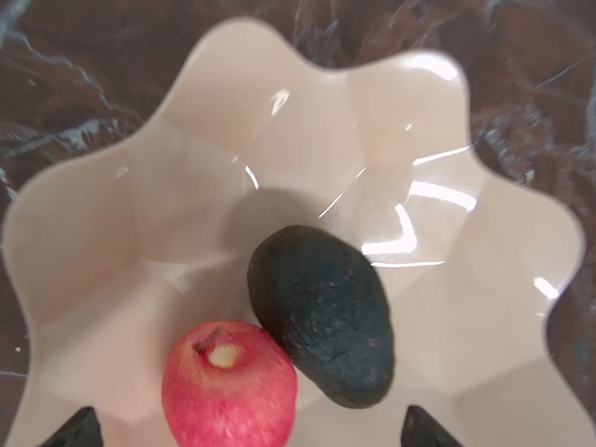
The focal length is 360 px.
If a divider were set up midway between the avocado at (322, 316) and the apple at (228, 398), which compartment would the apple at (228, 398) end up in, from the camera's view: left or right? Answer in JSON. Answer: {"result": "left"}
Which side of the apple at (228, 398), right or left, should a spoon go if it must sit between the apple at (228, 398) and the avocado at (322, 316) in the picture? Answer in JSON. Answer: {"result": "right"}
